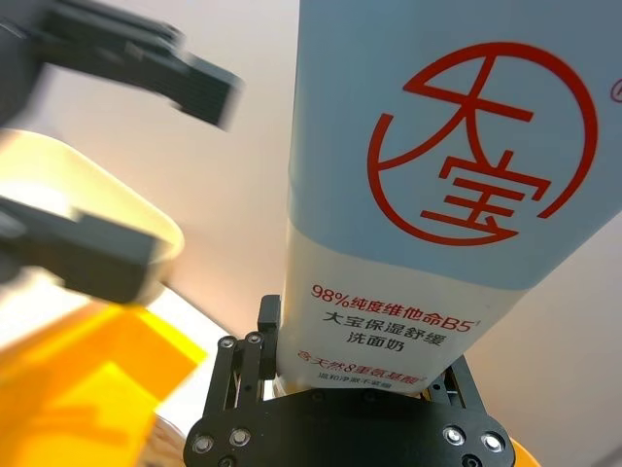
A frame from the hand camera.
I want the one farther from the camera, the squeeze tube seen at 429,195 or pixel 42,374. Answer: The more distant is pixel 42,374.
